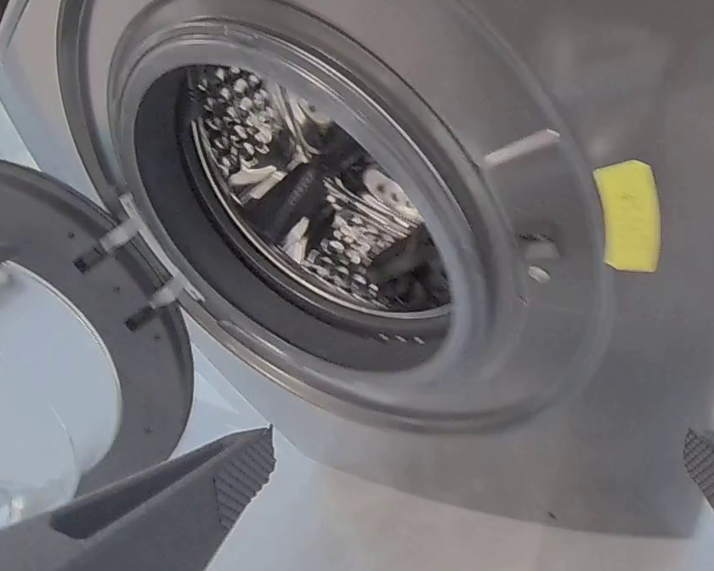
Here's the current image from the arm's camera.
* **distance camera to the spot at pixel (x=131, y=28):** 248 mm.
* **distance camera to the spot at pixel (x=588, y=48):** 118 mm.
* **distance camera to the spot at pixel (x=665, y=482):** 301 mm.
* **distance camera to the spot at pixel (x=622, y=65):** 116 mm.
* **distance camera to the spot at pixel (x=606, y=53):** 116 mm.
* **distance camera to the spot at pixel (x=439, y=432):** 406 mm.
